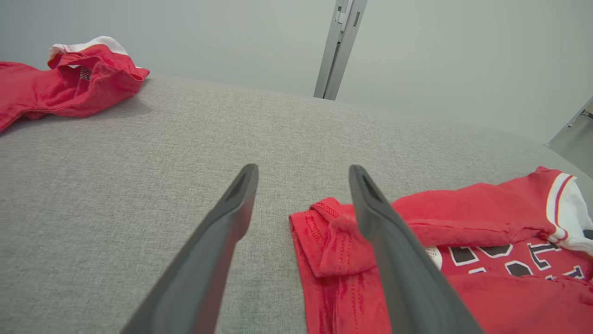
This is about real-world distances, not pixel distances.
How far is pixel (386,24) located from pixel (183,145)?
Around 64.2 cm
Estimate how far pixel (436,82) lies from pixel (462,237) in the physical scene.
Around 70.9 cm
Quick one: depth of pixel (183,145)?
Around 24.6 cm
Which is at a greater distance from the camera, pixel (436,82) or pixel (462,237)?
Pixel (436,82)
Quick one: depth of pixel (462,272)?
Around 18.9 cm
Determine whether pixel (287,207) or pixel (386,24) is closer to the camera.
Pixel (287,207)
